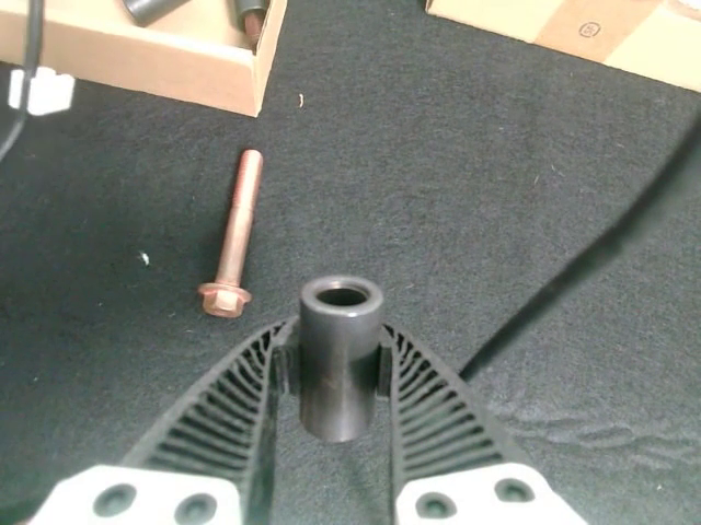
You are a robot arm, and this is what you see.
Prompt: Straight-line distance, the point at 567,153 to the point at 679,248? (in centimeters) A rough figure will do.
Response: 7 centimeters.

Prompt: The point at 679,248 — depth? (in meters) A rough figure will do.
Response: 0.24 meters.

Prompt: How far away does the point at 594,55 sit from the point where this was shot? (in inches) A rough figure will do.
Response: 10 inches.

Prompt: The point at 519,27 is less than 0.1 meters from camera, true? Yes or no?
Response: No.

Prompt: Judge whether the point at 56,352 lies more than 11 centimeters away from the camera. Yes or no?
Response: Yes.

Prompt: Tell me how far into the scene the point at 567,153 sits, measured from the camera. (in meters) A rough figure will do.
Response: 0.24 meters.

